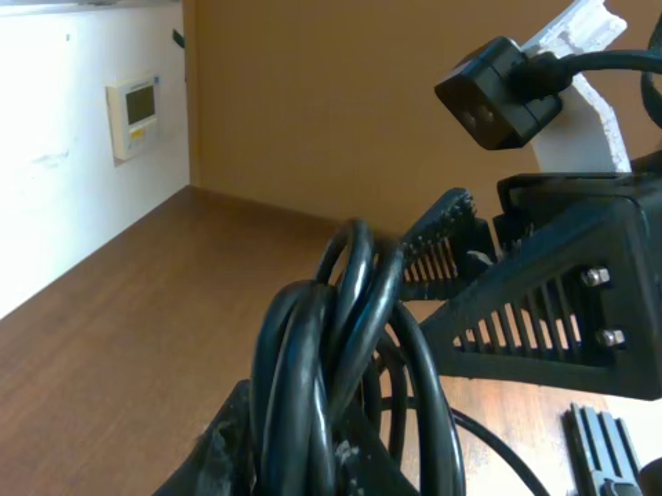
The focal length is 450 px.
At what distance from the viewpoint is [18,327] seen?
0.573 m

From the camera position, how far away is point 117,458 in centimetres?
44.7

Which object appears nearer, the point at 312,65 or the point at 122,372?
the point at 122,372

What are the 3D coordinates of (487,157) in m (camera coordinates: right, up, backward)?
(0.279, 0.162, -0.822)

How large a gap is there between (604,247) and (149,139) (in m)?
0.801

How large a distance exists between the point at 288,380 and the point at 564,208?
0.472 feet

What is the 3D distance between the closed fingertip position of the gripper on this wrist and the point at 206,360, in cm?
52.0

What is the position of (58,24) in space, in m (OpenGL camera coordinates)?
(-0.358, 0.295, -0.561)

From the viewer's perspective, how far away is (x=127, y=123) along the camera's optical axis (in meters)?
0.727

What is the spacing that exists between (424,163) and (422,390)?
0.795 meters

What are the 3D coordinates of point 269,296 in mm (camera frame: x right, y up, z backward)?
(-99, -78, -708)

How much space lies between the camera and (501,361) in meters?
0.157

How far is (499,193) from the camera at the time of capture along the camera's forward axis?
0.827 ft

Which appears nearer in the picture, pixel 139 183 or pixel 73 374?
pixel 73 374

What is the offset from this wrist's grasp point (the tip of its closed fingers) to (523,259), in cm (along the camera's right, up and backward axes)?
(7.0, 3.0, -5.6)

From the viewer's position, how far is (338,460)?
0.215ft

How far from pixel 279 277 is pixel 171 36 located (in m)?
0.490

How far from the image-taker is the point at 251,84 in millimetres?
866

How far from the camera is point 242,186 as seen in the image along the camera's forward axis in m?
0.977

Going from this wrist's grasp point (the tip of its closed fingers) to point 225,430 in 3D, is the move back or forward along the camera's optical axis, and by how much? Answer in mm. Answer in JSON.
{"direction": "back", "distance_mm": 23}

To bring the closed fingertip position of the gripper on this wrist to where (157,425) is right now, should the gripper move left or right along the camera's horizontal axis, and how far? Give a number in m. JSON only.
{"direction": "left", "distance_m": 0.187}

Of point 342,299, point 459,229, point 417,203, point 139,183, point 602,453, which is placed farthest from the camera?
point 417,203

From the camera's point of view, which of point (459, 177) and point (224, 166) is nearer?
point (459, 177)

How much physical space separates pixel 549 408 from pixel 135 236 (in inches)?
27.88

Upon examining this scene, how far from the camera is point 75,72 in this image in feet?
1.990

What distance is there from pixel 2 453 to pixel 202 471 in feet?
1.702

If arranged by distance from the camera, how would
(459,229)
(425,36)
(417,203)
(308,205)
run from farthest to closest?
(308,205)
(417,203)
(425,36)
(459,229)
